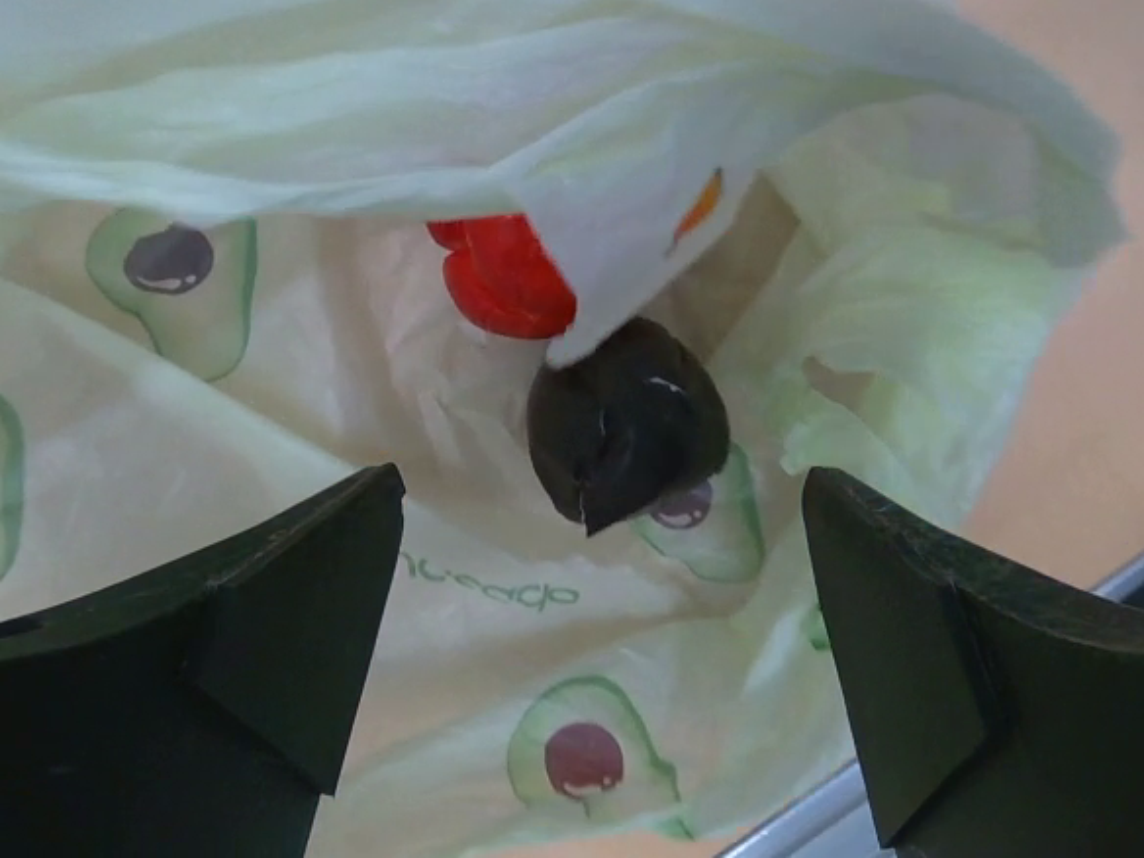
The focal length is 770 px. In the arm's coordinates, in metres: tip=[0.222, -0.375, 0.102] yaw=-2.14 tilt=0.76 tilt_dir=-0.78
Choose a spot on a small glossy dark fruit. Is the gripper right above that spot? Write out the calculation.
Small glossy dark fruit: pixel (627, 424)
Spot straight below the gripper: (578, 444)
Error right in the image ≈ 0.012 m
Error up in the image ≈ 0.005 m
Image right, in the arm's axes = (cos(yaw), sin(yaw)) = (cos(-2.14), sin(-2.14)) = (-0.539, -0.842)
Image up, in the arm's axes = (-sin(yaw), cos(yaw)) = (0.842, -0.539)
Move = error right × image right + error up × image up = 0.012 × (-0.539, -0.842) + 0.005 × (0.842, -0.539) = (-0.002, -0.013) m
Goal = tip + move = (0.222, -0.375) + (-0.002, -0.013) = (0.220, -0.388) m
Distance to move = √((-0.002)² + (-0.013)²) = 0.013 m
Lined up (within 0.02 m)? 0.013 < 0.02, so yes
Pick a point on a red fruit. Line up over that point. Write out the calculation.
Red fruit: pixel (500, 279)
Spot straight below the gripper: (578, 444)
Error right in the image ≈ -0.017 m
Error up in the image ≈ 0.039 m
Image right, in the arm's axes = (cos(yaw), sin(yaw)) = (cos(-2.14), sin(-2.14)) = (-0.539, -0.842)
Image up, in the arm's axes = (-sin(yaw), cos(yaw)) = (0.842, -0.539)
Move = error right × image right + error up × image up = -0.017 × (-0.539, -0.842) + 0.039 × (0.842, -0.539) = (0.042, -0.007) m
Goal = tip + move = (0.222, -0.375) + (0.042, -0.007) = (0.264, -0.382) m
Distance to move = √(0.042² + (-0.007)²) = 0.043 m
Lined up before moving (within 0.02 m)? 0.043 ≥ 0.02, so no
